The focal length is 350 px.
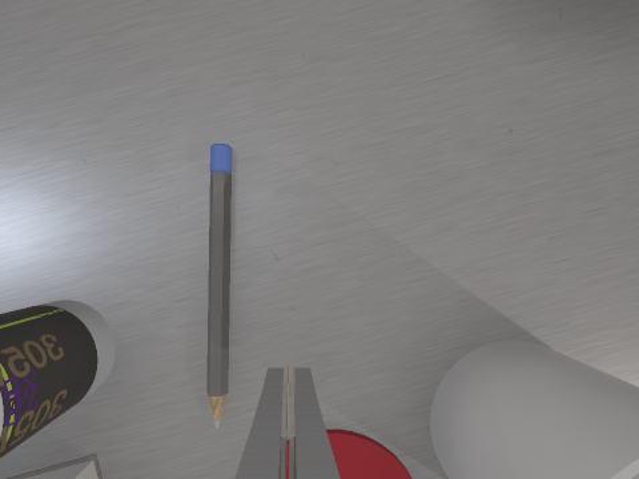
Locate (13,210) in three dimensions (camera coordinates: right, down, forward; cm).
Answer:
(-15.1, -1.4, 16.6)

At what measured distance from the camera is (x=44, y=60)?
167mm

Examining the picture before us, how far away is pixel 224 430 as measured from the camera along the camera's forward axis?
0.559ft

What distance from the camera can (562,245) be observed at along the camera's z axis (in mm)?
178

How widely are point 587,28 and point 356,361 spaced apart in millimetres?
197

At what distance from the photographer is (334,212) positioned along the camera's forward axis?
17.3 centimetres

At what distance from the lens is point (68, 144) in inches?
6.59

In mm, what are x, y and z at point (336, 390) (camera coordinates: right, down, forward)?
(8, 74, 173)

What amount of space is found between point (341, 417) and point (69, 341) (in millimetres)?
126

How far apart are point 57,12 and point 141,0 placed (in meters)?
0.04

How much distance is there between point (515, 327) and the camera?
0.18m

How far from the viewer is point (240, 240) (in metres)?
0.17

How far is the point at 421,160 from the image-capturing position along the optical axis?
17.5cm

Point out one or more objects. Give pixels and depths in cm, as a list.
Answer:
- pencil (218, 278): 16.1 cm
